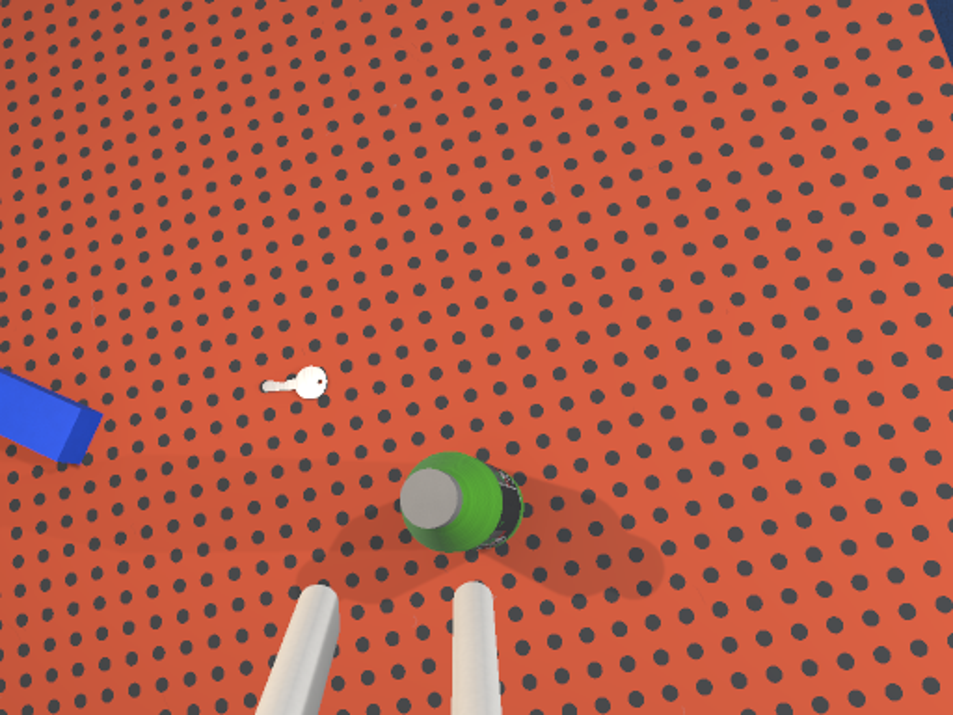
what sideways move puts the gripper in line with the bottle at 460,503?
Right by 9 mm.
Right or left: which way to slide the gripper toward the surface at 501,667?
Right.
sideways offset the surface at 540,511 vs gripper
Right by 63 mm.
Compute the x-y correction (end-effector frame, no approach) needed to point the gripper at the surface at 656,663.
Right by 133 mm; down by 241 mm.
